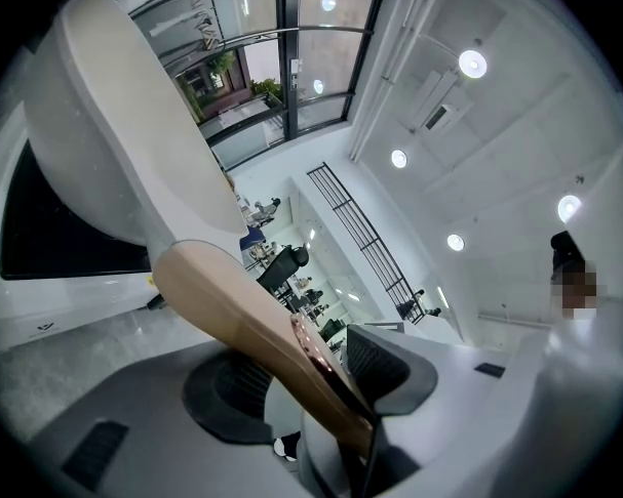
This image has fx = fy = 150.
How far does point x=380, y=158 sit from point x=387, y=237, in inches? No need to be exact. 99
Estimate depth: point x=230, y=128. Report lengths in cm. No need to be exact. 227
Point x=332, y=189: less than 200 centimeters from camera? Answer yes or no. no
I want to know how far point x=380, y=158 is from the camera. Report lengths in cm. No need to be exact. 423
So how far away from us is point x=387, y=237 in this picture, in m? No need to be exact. 4.28
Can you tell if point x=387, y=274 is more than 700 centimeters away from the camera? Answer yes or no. no
